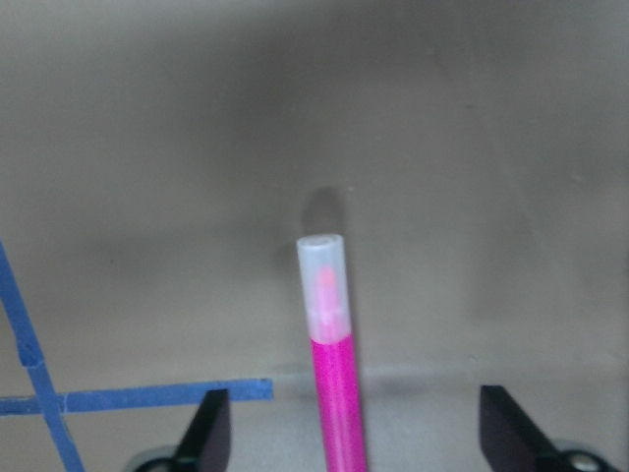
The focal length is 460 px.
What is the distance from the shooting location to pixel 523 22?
0.419ft

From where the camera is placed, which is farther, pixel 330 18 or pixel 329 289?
pixel 329 289

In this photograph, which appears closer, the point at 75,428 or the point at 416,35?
the point at 416,35

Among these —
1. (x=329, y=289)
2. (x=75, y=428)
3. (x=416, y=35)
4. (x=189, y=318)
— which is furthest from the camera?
(x=75, y=428)

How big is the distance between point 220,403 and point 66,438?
12.4cm

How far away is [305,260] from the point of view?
153mm

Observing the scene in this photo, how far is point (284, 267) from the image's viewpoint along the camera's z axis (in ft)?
0.539

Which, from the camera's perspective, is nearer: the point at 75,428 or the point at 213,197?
the point at 213,197

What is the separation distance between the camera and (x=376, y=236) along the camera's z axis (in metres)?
0.156

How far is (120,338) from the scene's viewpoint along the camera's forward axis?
0.602 ft

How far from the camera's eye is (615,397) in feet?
0.539

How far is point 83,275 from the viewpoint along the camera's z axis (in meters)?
0.175

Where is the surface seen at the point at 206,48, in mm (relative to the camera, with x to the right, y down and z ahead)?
(-35, -57, 141)

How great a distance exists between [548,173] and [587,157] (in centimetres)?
1.1

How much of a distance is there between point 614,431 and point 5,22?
9.93 inches

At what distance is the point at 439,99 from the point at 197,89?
0.076 m

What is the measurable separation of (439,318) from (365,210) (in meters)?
0.048

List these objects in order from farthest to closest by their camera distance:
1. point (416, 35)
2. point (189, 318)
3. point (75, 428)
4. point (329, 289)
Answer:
point (75, 428)
point (189, 318)
point (329, 289)
point (416, 35)

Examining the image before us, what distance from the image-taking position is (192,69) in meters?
0.144

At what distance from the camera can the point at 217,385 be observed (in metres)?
0.185

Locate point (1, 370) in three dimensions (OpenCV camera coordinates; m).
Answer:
(-0.137, 0.058, 0.195)

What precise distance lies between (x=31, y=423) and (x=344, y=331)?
0.150 meters

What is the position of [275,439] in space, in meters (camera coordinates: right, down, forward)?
(-0.020, 0.086, 0.193)
